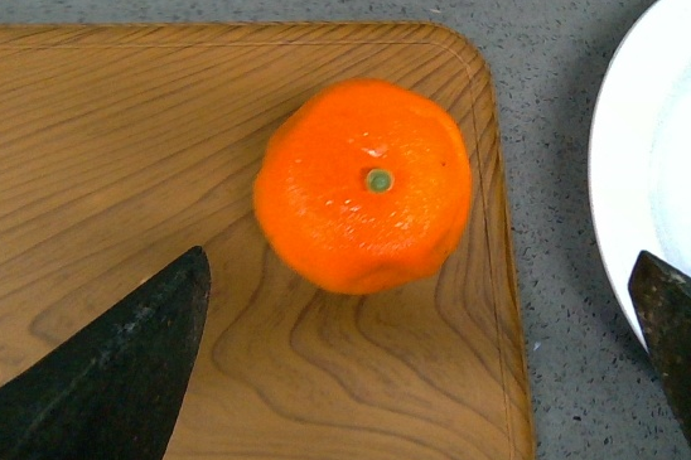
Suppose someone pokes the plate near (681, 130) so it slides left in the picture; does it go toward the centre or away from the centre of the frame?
toward the centre
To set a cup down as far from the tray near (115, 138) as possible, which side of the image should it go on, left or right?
right
